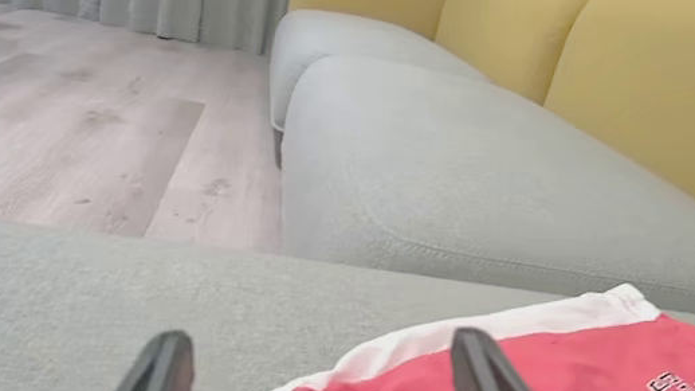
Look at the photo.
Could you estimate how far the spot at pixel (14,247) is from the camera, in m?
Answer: 0.36 m
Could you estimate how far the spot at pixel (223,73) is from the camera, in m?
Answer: 2.93 m
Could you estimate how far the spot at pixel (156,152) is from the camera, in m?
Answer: 1.75 m
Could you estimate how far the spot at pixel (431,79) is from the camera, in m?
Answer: 1.35 m
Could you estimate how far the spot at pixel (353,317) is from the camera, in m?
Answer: 0.35 m
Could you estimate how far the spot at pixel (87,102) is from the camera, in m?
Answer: 2.06 m
